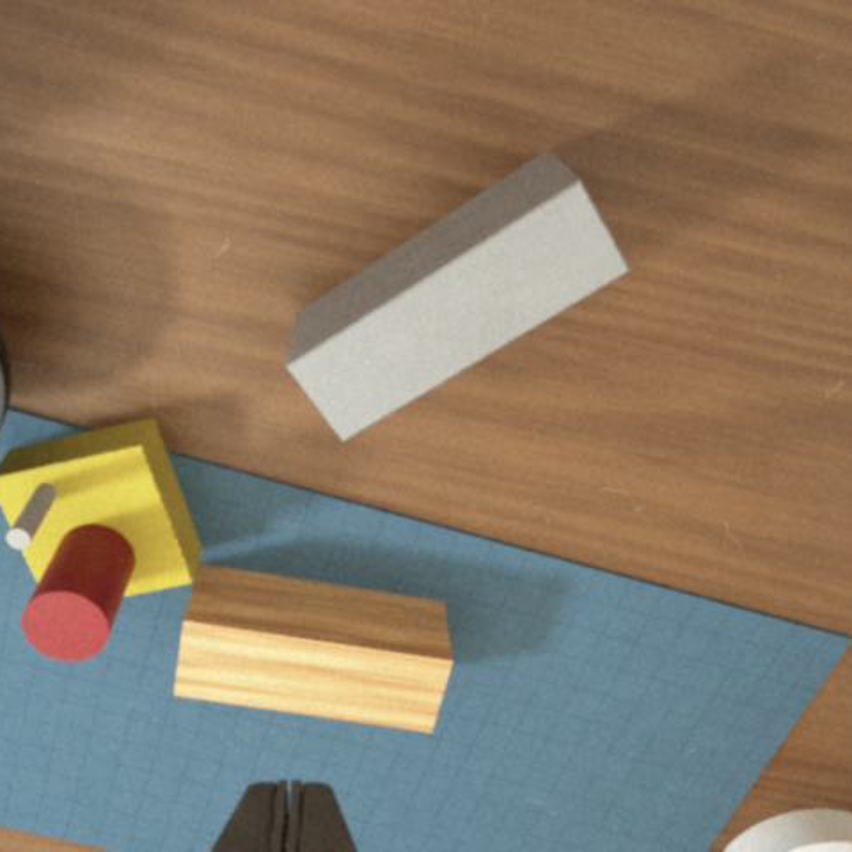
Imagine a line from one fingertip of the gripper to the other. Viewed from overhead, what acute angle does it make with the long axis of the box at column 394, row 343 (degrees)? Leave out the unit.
34
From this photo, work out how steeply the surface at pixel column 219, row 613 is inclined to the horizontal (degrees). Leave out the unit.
90
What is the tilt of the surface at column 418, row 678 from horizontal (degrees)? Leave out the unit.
0
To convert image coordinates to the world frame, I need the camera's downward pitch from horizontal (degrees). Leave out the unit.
64
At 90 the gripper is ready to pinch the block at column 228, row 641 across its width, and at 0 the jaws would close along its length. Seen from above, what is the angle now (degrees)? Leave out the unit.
11
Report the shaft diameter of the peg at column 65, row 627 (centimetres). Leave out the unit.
3.0
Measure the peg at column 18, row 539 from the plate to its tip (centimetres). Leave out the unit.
3.2
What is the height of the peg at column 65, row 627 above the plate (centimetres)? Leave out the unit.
4.3
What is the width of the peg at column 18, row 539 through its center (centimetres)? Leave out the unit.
0.8
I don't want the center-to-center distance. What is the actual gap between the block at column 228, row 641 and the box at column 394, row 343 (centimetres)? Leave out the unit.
9.3
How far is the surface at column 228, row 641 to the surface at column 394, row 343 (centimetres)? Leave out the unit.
14.3
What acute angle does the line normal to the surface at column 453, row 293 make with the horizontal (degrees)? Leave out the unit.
90
